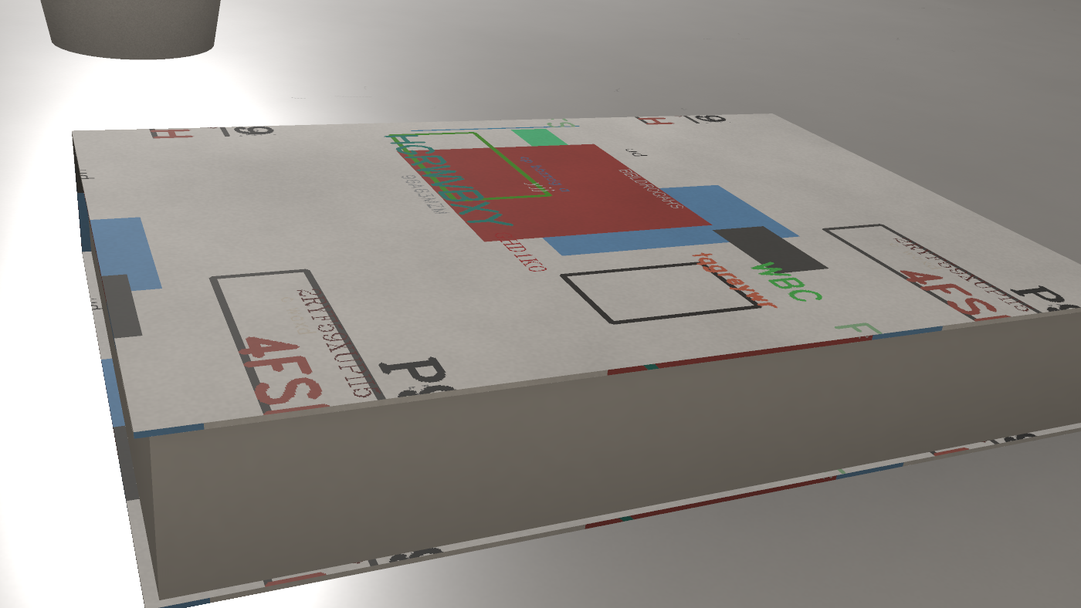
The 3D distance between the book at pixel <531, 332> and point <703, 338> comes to 1.1 in.
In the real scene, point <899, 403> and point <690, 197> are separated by 2.7 in, point to point.
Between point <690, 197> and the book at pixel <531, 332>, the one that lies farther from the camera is point <690, 197>.
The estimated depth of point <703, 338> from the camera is 7.2 in.
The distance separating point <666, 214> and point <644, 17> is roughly 16.2 in.
